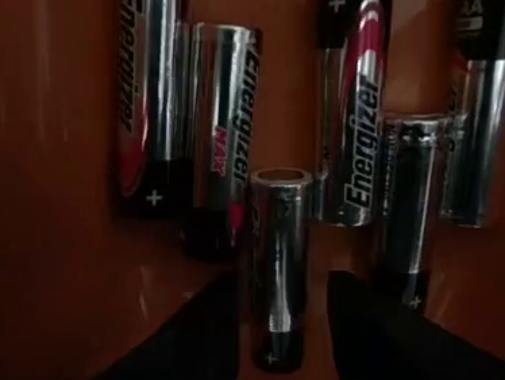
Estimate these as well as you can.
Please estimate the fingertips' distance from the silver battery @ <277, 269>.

1.1 cm

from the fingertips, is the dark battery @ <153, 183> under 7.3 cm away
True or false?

true

